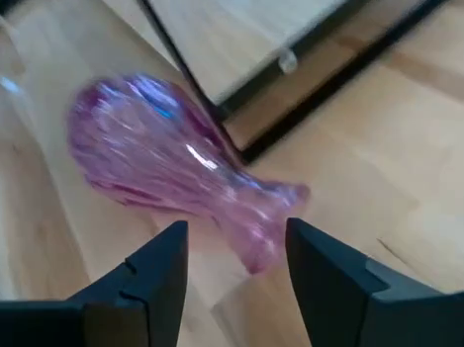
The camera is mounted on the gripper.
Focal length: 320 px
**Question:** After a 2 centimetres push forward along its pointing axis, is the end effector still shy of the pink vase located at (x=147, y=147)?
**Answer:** Yes

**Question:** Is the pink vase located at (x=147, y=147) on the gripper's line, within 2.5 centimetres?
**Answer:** No

